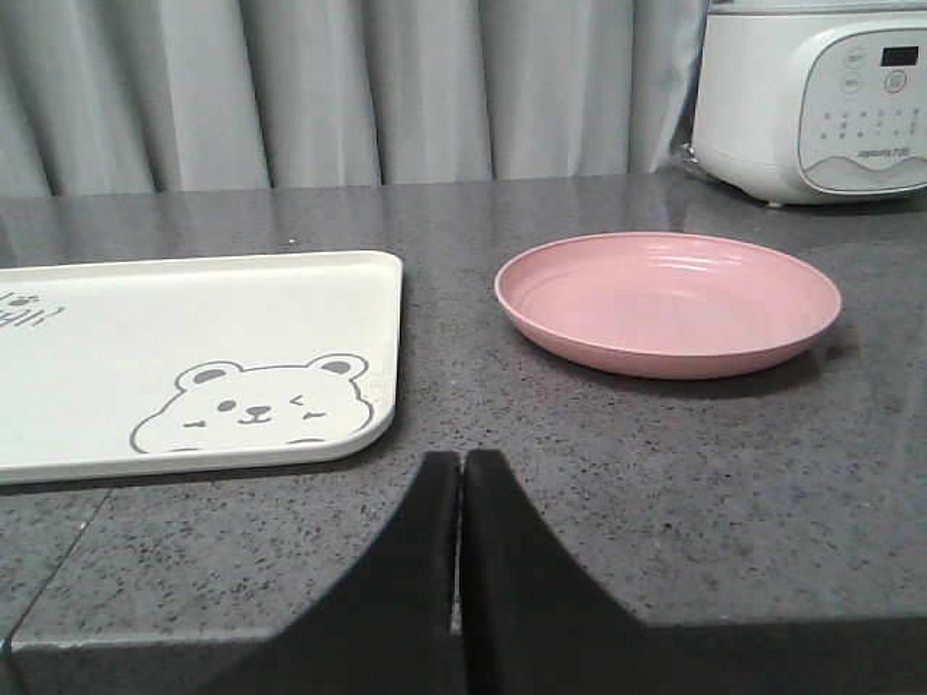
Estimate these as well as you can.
(1) How far does the camera sit from the tray located at 190,349? No need to be exact.
Solution: 43 cm
(2) For the tray located at 190,349, what's the left/right correction for the gripper? No need to be exact.
Solution: 16 cm to the left
(3) In the left-right direction, how far is the pink plate located at 667,303 from the fingers? No need to be exact.
Solution: 13 cm to the right
(4) How far ahead along the tool axis is the pink plate located at 667,303 from the TCP? No need to be exact.
Solution: 33 cm
